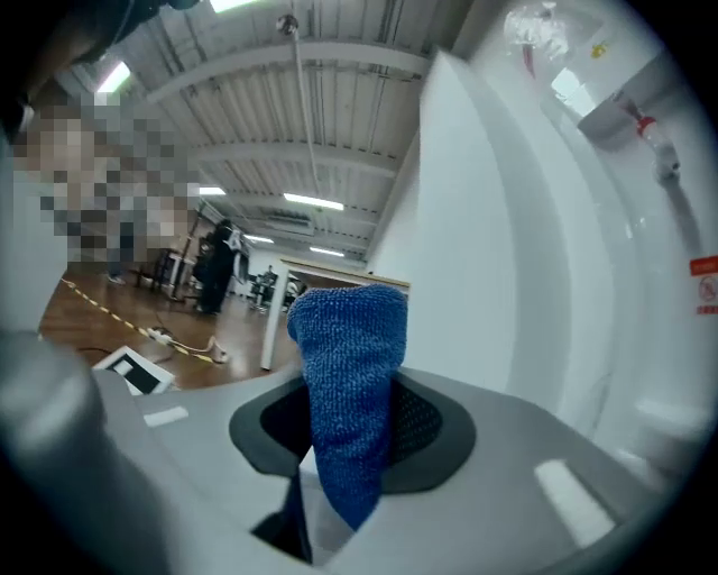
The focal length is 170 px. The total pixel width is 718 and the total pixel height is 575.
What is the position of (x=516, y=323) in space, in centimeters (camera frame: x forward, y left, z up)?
(21.6, -25.7, -6.9)

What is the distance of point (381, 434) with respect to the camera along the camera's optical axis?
7.0cm

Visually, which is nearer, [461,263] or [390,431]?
[390,431]

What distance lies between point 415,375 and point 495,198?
422mm

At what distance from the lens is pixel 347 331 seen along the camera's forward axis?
0.248ft

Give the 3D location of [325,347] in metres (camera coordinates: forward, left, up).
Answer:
(0.073, 0.016, -0.030)

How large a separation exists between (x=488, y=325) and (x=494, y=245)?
163 mm

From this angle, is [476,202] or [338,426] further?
[476,202]

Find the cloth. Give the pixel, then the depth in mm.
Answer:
[353, 361], 73 mm

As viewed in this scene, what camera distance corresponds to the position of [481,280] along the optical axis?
1.040 ft

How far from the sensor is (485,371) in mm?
250

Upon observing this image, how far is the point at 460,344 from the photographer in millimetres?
336

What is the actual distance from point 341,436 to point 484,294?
0.36 meters

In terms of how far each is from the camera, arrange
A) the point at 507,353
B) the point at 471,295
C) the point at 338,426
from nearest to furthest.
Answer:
1. the point at 338,426
2. the point at 507,353
3. the point at 471,295

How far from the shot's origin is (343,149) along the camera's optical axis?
2.38 meters

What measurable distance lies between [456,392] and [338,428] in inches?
2.29

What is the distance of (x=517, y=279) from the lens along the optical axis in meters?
0.23

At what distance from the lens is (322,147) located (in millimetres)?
2333
